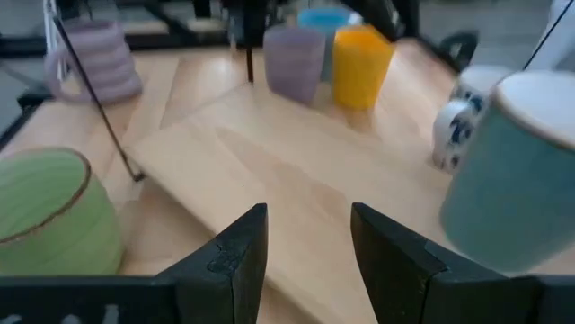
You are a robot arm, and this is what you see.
Q1. What depth would a depth sensor at the camera report for the surface at <199, 193>?
A1. The surface at <199, 193> sits about 0.278 metres away.

Q2. What depth would a depth sensor at the camera report for the surface at <499, 233>?
A2. 0.201 metres, roughly.

Q3. Can you measure the partly hidden orange mug near <360, 66> to the surface at <199, 193>?
A3. Close to 0.286 metres.

Q4. Find the depth of the surface at <86, 138>.
A4. I'd say 0.402 metres.

Q5. Distance of the surface at <199, 263> relative to the surface at <86, 138>?
A5. Approximately 0.431 metres.

Q6. what is distance of the partly hidden orange mug near <360, 66> to the camera
A6. Close to 0.413 metres.

